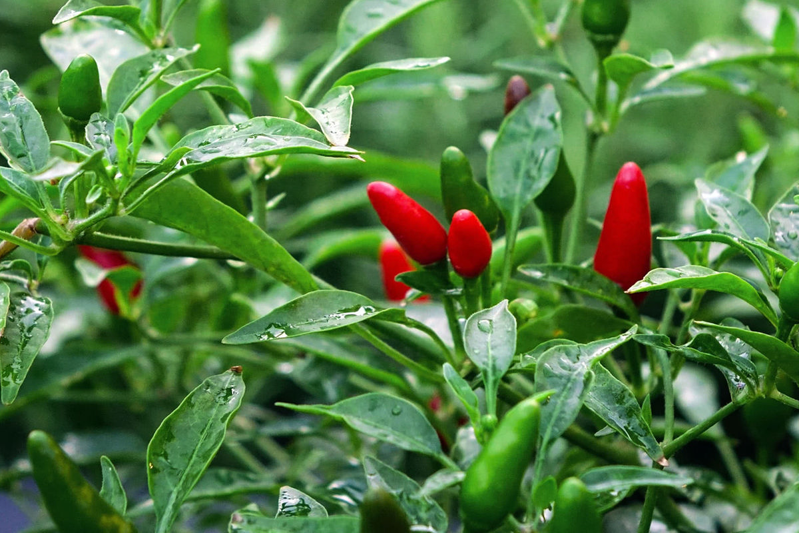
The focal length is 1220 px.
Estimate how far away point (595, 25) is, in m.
0.321
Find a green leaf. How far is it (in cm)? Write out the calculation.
Pixel: (224, 231)
Endpoints: (153, 192), (315, 282)
Apparent size = √((315 - 153)² + (282 - 192)²) = 185 px
Actual size ≈ 4.0 cm
Distance = focal length · actual size / apparent size = 1220 · 4.0 / 185 = 26.4 cm
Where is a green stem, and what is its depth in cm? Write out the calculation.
Pixel: (397, 355)
Endpoints: (350, 326), (443, 382)
Apparent size = √((443 - 350)² + (382 - 326)²) = 109 px
Actual size ≈ 2.5 cm
Distance = focal length · actual size / apparent size = 1220 · 2.5 / 109 = 28.0 cm
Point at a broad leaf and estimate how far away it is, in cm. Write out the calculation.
Pixel: (308, 317)
Endpoints: (222, 340), (401, 311)
Apparent size = √((401 - 222)² + (340 - 311)²) = 181 px
Actual size ≈ 3.8 cm
Distance = focal length · actual size / apparent size = 1220 · 3.8 / 181 = 25.6 cm
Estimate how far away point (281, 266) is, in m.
0.274
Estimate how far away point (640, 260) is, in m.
0.287
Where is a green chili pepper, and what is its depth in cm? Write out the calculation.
Pixel: (465, 190)
Endpoints: (441, 154), (492, 231)
Apparent size = √((492 - 441)² + (231 - 154)²) = 92 px
Actual size ≈ 2.1 cm
Distance = focal length · actual size / apparent size = 1220 · 2.1 / 92 = 27.8 cm
